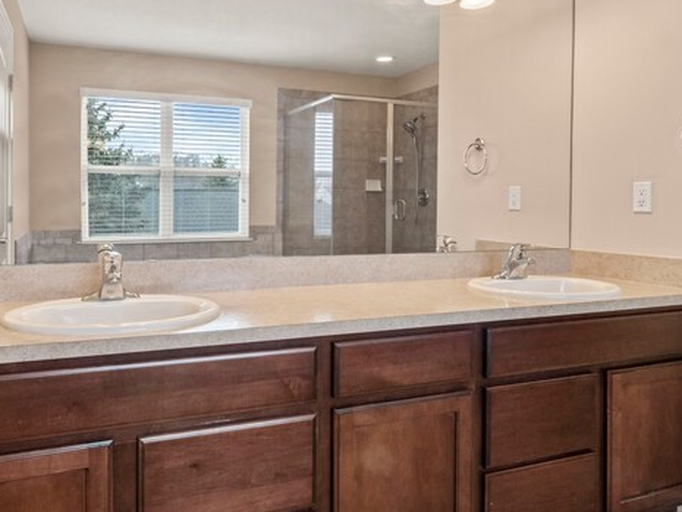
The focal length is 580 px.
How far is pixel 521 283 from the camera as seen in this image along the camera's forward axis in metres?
2.28

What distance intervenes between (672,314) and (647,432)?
401 mm

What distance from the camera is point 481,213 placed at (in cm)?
248

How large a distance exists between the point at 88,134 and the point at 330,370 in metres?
1.05

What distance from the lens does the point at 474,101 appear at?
244cm

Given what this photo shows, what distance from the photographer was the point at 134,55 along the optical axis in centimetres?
179

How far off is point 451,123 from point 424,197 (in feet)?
1.12

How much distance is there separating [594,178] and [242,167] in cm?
150

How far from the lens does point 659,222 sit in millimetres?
2229

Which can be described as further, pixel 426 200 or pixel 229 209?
pixel 426 200

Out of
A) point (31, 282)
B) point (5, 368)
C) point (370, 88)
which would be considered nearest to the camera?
point (5, 368)

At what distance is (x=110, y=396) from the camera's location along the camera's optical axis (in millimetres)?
1278

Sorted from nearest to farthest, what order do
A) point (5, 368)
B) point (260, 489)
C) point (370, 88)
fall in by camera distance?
point (5, 368) → point (260, 489) → point (370, 88)

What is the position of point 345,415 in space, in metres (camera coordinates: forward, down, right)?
(1.53, 0.41, 0.01)

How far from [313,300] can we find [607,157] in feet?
4.73

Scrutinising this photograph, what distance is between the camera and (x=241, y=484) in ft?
4.65

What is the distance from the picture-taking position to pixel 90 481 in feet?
4.17

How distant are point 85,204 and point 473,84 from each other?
5.24ft

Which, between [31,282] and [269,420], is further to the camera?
[31,282]

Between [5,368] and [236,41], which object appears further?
[236,41]

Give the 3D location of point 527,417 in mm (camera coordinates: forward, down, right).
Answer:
(1804, 479, 555)

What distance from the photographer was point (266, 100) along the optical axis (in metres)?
1.97

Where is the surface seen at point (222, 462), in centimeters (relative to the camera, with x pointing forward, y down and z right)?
(139, 49, -28)
